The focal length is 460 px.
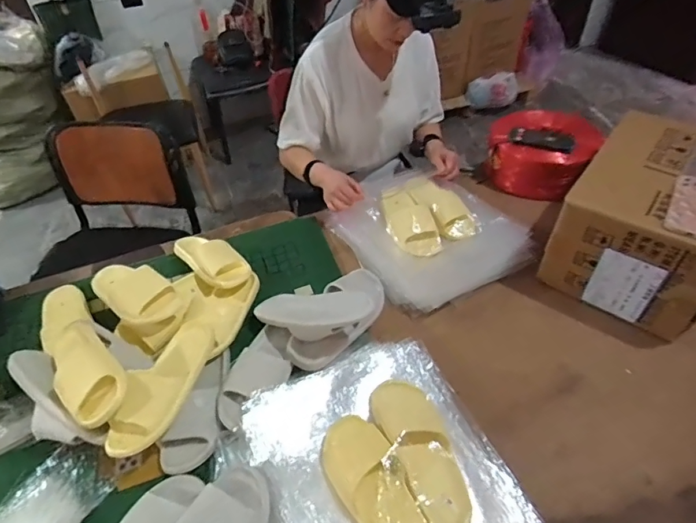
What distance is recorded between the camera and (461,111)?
2.347 m

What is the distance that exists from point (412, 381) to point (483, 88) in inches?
69.83

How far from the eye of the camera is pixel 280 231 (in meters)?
1.029

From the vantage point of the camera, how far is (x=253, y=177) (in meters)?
2.209

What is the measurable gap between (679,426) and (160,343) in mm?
929

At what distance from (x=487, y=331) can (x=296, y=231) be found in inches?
18.15

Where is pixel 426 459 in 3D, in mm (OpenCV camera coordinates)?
(119, 299, 688)

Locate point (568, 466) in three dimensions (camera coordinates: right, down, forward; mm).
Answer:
(373, 347, 770)

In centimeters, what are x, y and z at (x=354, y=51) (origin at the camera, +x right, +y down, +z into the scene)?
(1.5, -50.4, 109.2)

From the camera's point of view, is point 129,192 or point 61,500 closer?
point 61,500

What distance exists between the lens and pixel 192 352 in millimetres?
799

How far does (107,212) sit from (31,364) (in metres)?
1.436

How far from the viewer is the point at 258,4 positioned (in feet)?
6.516

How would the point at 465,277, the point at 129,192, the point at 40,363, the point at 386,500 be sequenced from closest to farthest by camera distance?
the point at 386,500 < the point at 40,363 < the point at 465,277 < the point at 129,192

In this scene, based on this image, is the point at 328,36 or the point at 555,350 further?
the point at 328,36

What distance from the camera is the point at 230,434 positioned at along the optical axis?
0.762m

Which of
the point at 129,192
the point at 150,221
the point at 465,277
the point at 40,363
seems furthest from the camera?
the point at 150,221

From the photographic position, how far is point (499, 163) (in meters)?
1.207

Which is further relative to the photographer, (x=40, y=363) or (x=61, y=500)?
(x=40, y=363)

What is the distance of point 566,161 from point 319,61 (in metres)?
0.629

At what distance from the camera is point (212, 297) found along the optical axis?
3.123 feet

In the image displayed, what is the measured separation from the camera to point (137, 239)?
1481 millimetres

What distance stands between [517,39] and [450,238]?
1.618m
